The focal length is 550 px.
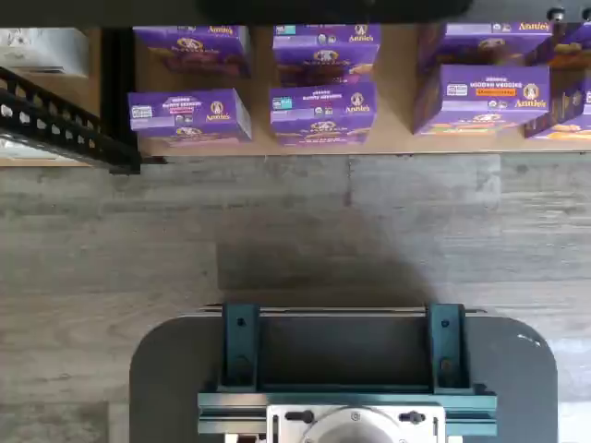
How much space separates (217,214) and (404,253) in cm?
34.3

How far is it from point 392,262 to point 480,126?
28.9 cm

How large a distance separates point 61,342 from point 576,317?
3.026 feet

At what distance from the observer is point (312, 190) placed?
100.1 cm

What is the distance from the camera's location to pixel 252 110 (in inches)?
37.07

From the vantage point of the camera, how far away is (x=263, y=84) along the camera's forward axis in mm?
943

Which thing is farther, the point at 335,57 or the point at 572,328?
the point at 572,328

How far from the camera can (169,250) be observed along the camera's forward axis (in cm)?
101.1

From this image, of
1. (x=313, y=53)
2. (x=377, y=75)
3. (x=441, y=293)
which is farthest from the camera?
(x=441, y=293)

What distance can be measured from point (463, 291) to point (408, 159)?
25.4 cm

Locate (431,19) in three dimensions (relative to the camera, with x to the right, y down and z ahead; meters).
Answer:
(0.075, -0.125, 0.330)

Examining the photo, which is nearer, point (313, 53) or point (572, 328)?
point (313, 53)

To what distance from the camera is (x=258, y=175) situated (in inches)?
39.56

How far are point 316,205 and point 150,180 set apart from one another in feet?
0.99

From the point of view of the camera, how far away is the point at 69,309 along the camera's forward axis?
1.02 m

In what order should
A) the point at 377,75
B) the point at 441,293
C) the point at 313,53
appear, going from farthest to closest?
the point at 441,293 → the point at 377,75 → the point at 313,53

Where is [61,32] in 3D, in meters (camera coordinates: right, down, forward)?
(-0.362, -0.298, 0.840)

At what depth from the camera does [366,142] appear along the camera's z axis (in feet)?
3.04

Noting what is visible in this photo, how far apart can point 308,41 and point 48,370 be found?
748mm

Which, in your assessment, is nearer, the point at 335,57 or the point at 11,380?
the point at 335,57

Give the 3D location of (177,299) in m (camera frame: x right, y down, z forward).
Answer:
(-0.228, 0.123, 1.011)

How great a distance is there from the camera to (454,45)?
780 millimetres

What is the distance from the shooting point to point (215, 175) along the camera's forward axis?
1.01 m
